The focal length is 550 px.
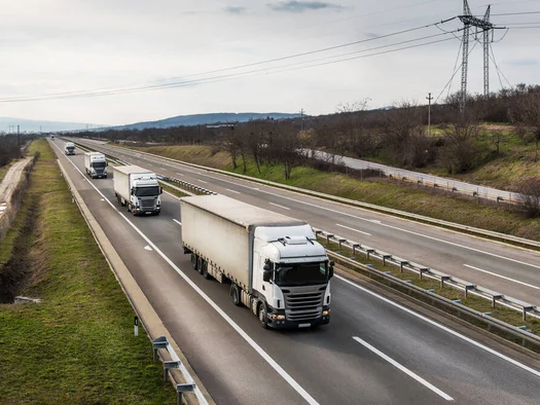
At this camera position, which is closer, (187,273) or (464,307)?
(464,307)

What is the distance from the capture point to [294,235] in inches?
739

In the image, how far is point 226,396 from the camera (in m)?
13.4

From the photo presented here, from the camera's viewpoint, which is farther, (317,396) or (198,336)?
(198,336)

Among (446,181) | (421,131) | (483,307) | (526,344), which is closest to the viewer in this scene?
(526,344)

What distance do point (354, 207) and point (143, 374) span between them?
34637 mm

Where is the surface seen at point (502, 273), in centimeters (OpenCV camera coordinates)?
(1059, 326, 2502)

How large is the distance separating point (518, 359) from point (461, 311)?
3.51 metres

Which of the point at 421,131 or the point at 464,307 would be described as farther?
the point at 421,131

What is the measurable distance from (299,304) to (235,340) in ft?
7.54

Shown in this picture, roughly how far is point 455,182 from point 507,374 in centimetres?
4460

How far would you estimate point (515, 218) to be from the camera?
117 feet

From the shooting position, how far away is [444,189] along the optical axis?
47619mm

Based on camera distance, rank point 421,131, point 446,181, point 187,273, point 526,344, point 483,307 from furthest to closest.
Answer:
point 421,131 → point 446,181 → point 187,273 → point 483,307 → point 526,344

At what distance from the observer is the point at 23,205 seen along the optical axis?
5149 centimetres

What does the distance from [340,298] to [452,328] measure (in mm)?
4707

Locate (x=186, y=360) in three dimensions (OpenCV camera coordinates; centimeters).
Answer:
(-233, 442, 1554)

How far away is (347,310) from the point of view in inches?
784

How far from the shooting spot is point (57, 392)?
13352 mm

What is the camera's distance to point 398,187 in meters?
50.4

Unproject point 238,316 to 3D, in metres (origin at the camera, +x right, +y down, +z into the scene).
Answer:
(-1.12, 3.98, 19.40)

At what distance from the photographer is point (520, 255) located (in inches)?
1135

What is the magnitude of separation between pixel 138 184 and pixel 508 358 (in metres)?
31.9
